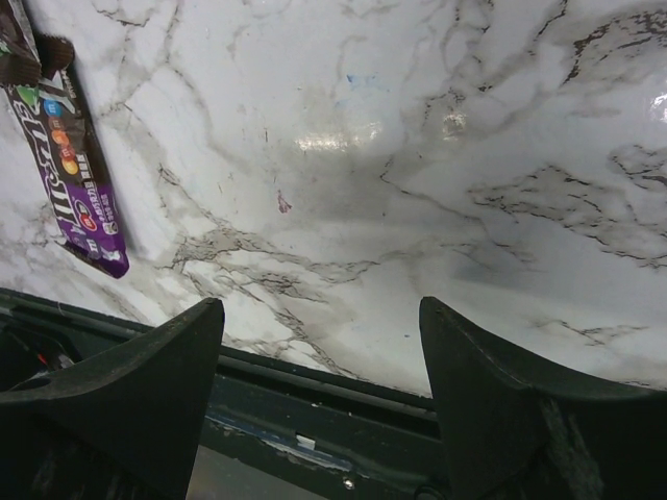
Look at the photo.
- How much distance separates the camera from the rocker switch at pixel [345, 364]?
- not in this picture
- distance from point [492, 93] to point [272, 35]?
- 76 millimeters
- Point [458, 465] and point [564, 225]: which is further from the camera?
- point [564, 225]
